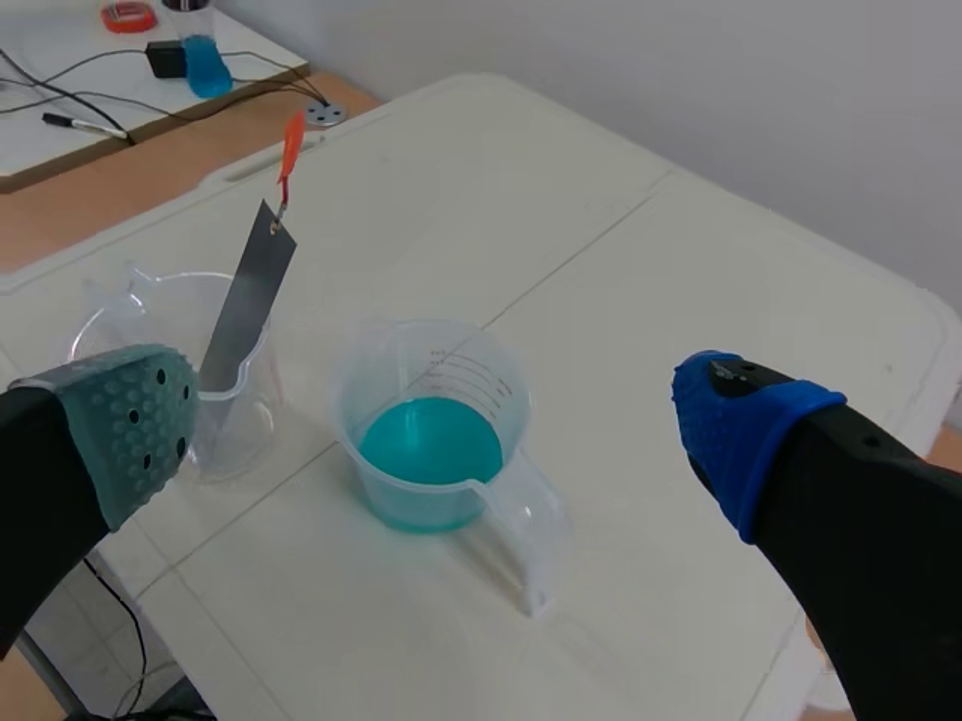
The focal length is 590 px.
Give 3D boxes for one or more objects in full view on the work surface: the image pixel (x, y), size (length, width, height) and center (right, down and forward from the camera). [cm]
1. measuring cup: [390, 364], [13.6, 9.2, 8.2], [-1.7, 5.8, 30.3] cm

